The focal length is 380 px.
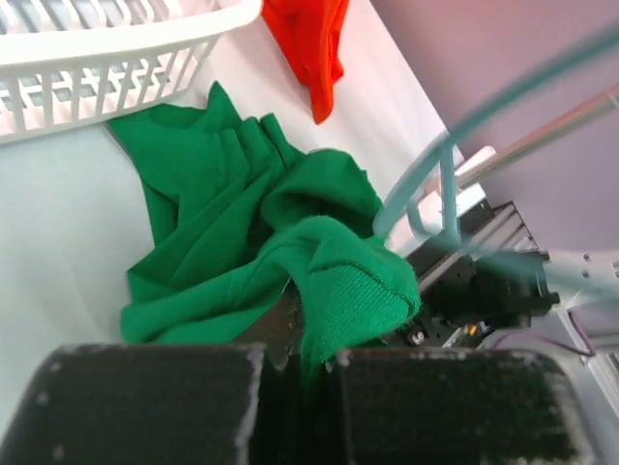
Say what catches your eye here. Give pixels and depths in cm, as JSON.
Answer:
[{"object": "green t-shirt", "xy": [354, 290], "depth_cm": 9.7}]

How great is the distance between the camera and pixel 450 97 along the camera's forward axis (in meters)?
0.720

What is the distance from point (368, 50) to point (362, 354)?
71.4 centimetres

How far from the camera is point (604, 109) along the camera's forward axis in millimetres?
407

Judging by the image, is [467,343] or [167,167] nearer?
[167,167]

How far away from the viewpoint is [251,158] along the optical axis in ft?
1.422

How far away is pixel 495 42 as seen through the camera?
0.634 m

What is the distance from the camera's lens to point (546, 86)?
0.611 m

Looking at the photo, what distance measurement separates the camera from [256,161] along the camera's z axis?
432mm

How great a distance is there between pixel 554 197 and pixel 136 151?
678 millimetres

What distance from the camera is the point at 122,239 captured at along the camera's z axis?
13.68 inches

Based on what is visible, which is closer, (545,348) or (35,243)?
(35,243)

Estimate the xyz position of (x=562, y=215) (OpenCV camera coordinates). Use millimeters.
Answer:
(450, -36, 674)

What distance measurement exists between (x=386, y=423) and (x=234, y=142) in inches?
16.68

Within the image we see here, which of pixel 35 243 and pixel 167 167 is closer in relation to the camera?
pixel 35 243

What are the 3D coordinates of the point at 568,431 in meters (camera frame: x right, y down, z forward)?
(0.021, 0.016, 0.030)

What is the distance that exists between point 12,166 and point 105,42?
157 mm

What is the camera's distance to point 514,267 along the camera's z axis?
41.8 centimetres
